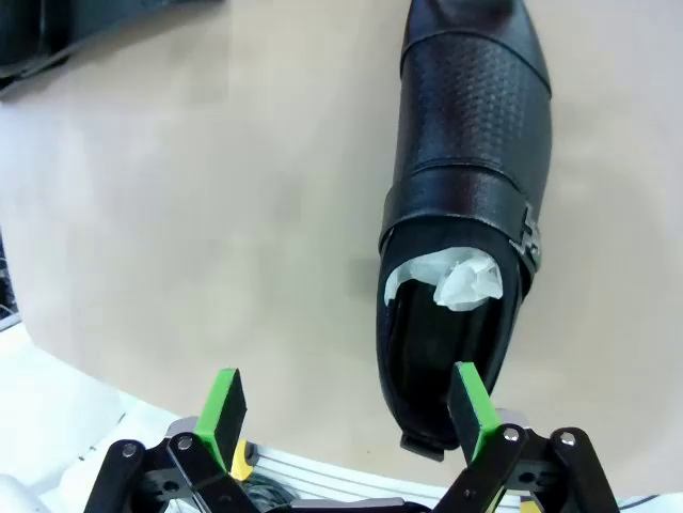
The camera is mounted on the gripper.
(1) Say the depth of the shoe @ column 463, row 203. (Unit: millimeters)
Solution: 147
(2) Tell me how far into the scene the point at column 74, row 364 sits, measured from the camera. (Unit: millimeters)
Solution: 453
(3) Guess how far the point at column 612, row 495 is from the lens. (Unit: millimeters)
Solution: 61
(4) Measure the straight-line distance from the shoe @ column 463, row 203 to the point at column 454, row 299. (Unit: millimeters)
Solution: 44
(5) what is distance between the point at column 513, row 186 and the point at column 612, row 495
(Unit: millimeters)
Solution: 126
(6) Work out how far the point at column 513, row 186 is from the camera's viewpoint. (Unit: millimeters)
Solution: 152
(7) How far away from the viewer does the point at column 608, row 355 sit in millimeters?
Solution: 222
